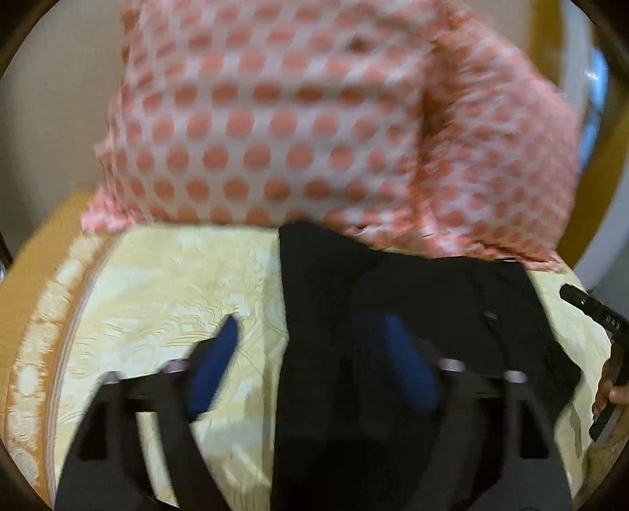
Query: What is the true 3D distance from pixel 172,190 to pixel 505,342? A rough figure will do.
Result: The 3D distance between pixel 172,190 and pixel 505,342 comes to 0.38 m.
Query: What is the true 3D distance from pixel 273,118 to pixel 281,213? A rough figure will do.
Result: The 3D distance between pixel 273,118 and pixel 281,213 comes to 0.10 m.
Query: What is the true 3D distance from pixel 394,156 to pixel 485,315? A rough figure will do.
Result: The 3D distance between pixel 394,156 and pixel 485,315 comes to 0.20 m.
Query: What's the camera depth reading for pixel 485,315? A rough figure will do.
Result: From where the picture was taken, pixel 485,315 is about 0.19 m away.
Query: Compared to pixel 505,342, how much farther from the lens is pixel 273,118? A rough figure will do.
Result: The difference in camera distance, pixel 273,118 minus pixel 505,342, is 0.05 m.
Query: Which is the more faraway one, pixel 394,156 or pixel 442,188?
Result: From the camera's viewpoint, the farther of pixel 394,156 and pixel 442,188 is pixel 442,188.
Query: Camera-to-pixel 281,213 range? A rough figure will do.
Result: Seen from the camera, pixel 281,213 lies at a depth of 0.26 m.
